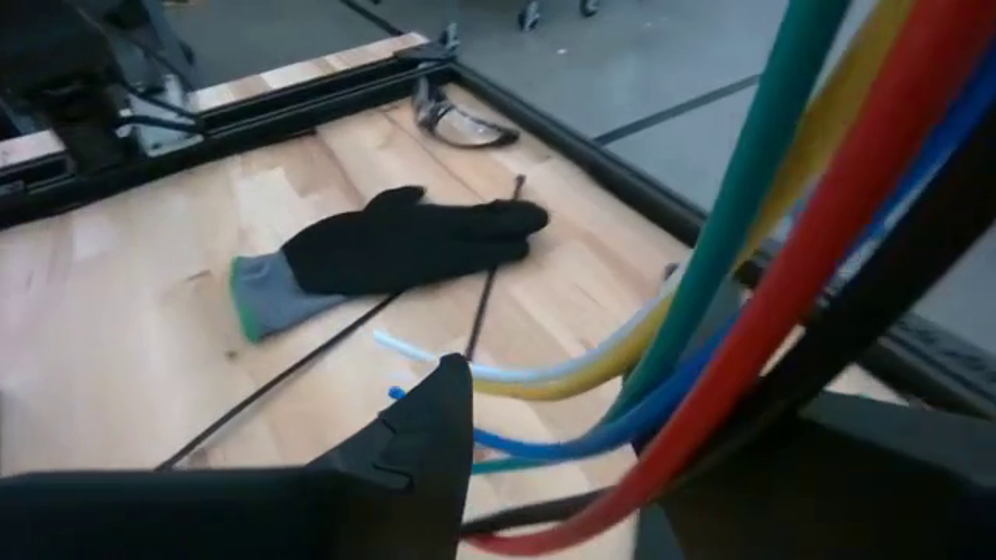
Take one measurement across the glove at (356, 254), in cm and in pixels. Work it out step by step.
True span ≈ 22.3 cm
Edges: (232, 293), (527, 202)
Span in pixels = √((527 − 232)² + (293 − 202)²) = 309 px
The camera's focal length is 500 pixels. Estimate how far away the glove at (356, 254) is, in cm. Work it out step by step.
Distance from the camera = focal length × true span / span in pixels = 500 × 22.3 / 309 = 36.1 cm
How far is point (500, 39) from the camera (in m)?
2.881
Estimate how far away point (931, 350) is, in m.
0.293
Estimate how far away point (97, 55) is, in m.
0.407
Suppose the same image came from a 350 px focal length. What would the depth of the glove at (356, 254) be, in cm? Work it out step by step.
Distance from the camera = focal length × true span / span in pixels = 350 × 22.3 / 309 = 25.3 cm
